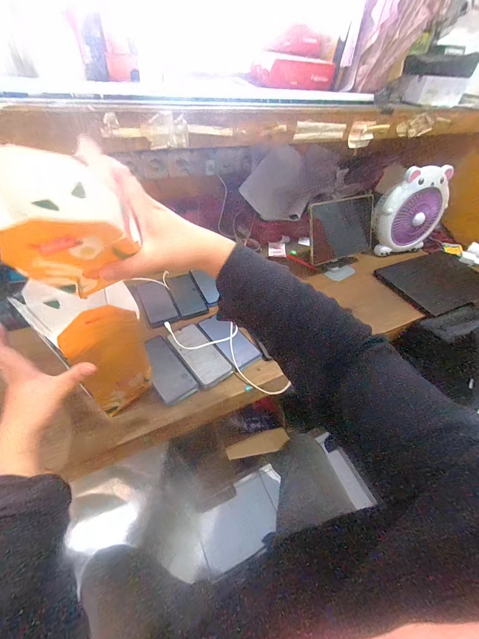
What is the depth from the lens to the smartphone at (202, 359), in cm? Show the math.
Opposite edges: (179, 330), (221, 381)
Physical size across the line of sight ≈ 14.6 cm
Apparent size = √((221 − 179)² + (381 − 330)²) = 66 px
Focal length ≈ 270 px
Distance from the camera = focal length × physical size ÷ apparent size = 270 × 14.6 ÷ 66 = 59.7 cm
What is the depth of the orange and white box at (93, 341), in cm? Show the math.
Opposite edges: (28, 280), (133, 402)
Physical size across the line of sight ≈ 26.0 cm
Apparent size = √((133 − 28)² + (402 − 280)²) = 161 px
Distance from the camera = focal length × physical size ÷ apparent size = 270 × 26.0 ÷ 161 = 43.6 cm
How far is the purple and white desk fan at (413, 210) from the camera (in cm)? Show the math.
Opposite edges: (446, 164), (382, 256)
Physical size across the line of sight ≈ 37.7 cm
Apparent size = √((446 − 382)² + (256 − 164)²) = 112 px
Distance from the camera = focal length × physical size ÷ apparent size = 270 × 37.7 ÷ 112 = 90.9 cm
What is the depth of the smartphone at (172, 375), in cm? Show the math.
Opposite edges: (147, 341), (185, 398)
Physical size across the line of sight ≈ 14.3 cm
Apparent size = √((185 − 147)² + (398 − 341)²) = 69 px
Distance from the camera = focal length × physical size ÷ apparent size = 270 × 14.3 ÷ 69 = 56.0 cm
